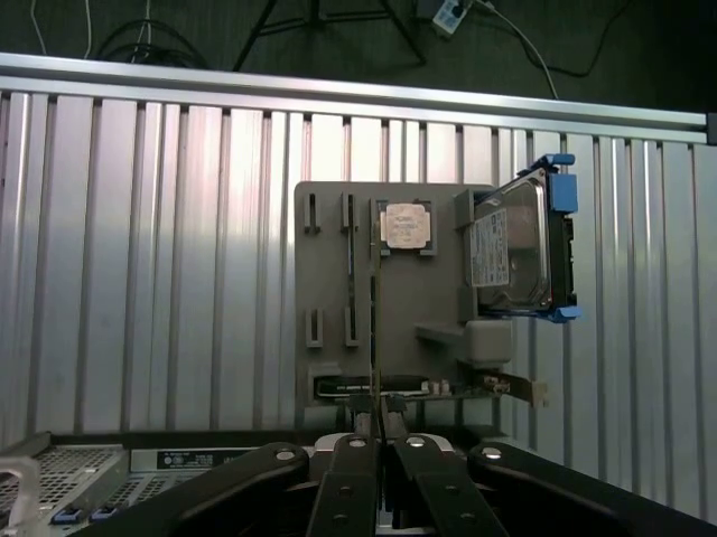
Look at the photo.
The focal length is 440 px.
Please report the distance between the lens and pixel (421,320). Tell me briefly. 17.2 inches or so.
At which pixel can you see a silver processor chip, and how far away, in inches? (403,224), 16.8 inches
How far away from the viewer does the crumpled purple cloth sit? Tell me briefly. No crumpled purple cloth in view, so I can't say.
